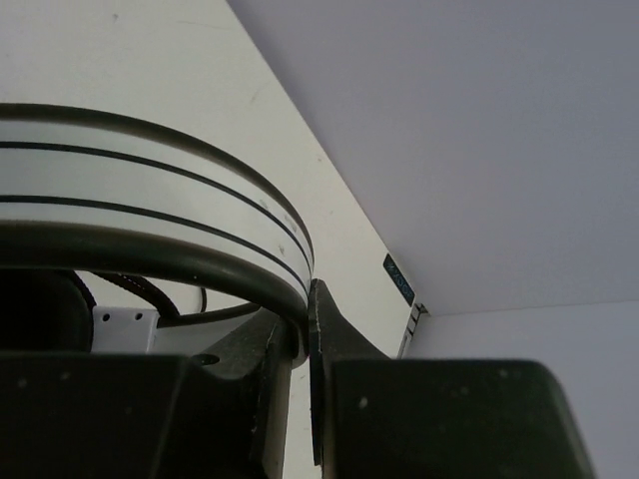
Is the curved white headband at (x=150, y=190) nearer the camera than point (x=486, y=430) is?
Nope.
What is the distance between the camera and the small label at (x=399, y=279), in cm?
From the lens, the small label at (x=399, y=279) is about 69.9 cm away.
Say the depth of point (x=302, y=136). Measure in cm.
The range from the camera to point (x=302, y=136) is 56.5 cm.
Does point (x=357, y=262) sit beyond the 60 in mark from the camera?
Nope.
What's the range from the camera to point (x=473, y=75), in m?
In camera coordinates, point (x=473, y=75) has a depth of 0.454 m.
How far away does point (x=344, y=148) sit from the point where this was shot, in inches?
Measured from the camera, point (x=344, y=148) is 23.3 in away.
